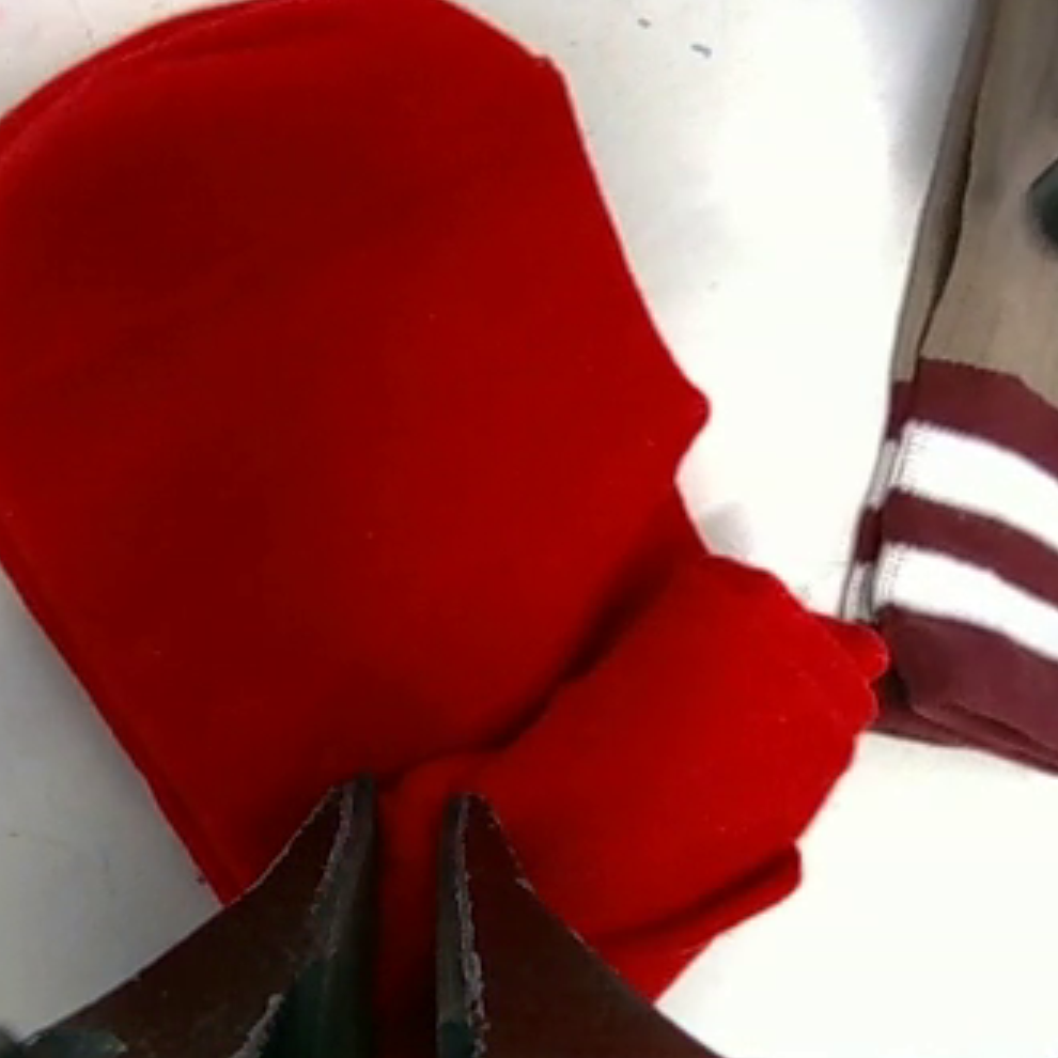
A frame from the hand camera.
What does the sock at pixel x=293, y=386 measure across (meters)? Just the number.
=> 0.077
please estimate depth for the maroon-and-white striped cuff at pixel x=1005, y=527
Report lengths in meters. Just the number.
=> 0.206
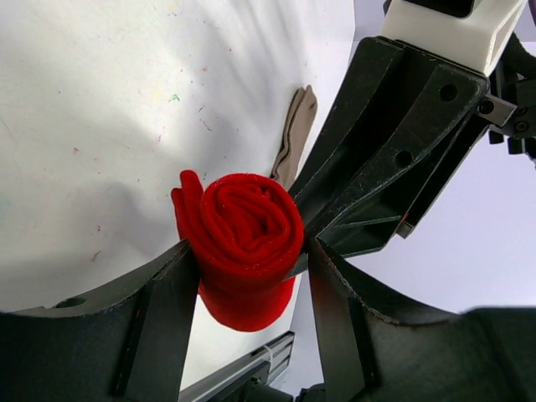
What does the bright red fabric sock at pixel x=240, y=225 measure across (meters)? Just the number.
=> 0.041
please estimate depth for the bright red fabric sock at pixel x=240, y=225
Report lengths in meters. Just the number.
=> 0.120
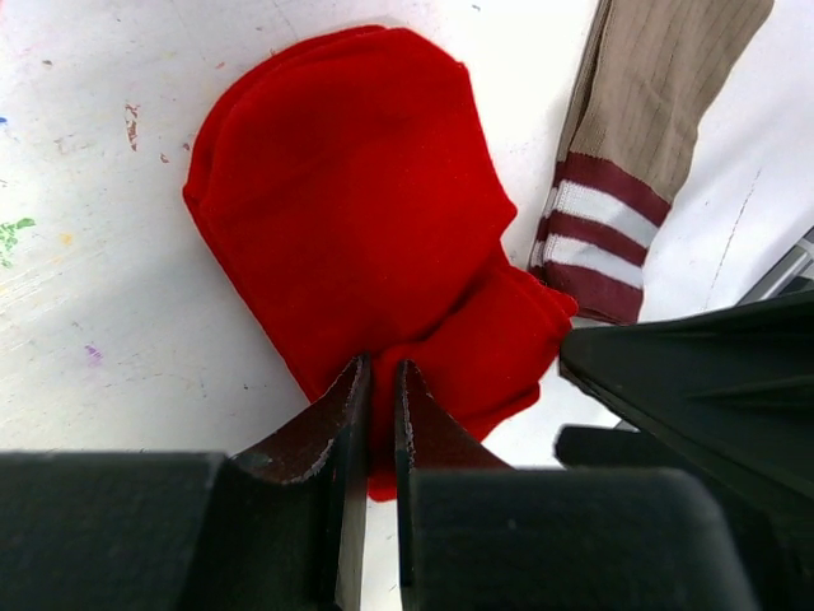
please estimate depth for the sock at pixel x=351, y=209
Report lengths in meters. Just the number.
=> 0.129
